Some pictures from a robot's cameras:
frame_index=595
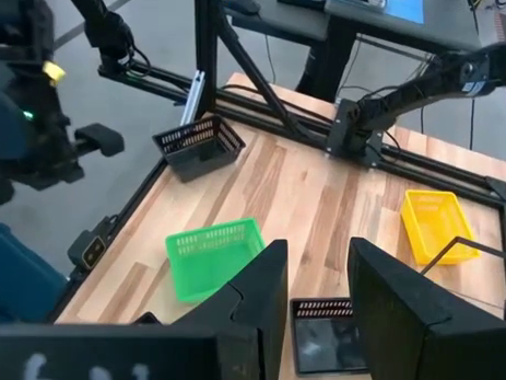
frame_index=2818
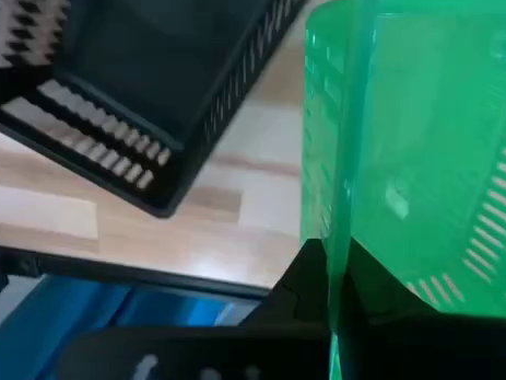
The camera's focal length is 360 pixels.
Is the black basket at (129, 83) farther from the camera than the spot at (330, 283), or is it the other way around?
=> the black basket at (129, 83)
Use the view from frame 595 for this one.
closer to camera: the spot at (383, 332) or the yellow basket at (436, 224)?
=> The spot at (383, 332) is closest.
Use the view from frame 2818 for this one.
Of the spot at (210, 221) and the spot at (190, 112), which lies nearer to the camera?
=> That's the spot at (190, 112).
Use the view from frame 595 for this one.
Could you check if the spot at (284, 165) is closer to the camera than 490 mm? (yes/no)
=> no
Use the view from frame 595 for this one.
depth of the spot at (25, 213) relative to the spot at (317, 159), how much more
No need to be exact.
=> Approximately 878 mm.
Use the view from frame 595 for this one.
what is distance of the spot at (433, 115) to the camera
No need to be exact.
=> The spot at (433, 115) sits about 2312 mm away.
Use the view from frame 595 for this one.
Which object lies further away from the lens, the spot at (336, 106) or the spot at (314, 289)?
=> That's the spot at (336, 106).
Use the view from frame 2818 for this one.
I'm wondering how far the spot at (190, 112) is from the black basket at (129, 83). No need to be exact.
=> Approximately 38 mm.
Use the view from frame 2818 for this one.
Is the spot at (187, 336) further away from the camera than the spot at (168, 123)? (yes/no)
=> no
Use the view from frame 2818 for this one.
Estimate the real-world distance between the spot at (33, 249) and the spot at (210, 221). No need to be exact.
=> It's about 151 mm.
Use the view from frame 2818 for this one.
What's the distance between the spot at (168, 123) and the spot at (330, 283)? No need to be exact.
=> Just about 166 mm.
